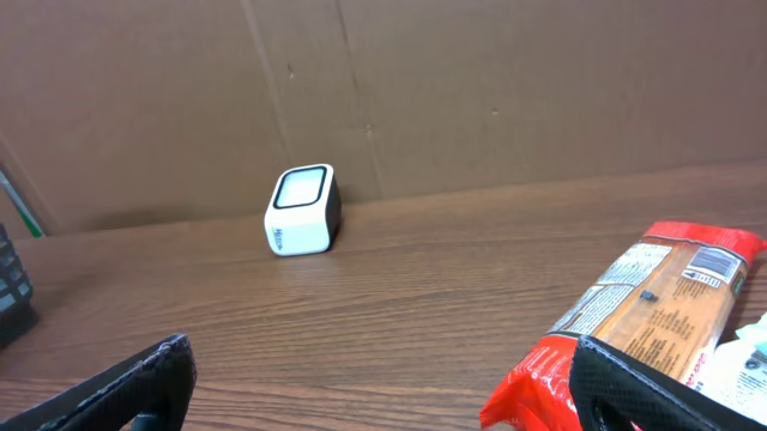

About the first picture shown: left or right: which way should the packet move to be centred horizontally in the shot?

left

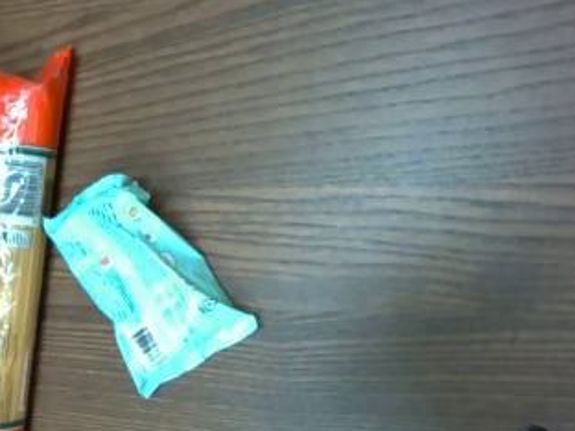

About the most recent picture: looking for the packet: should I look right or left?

left

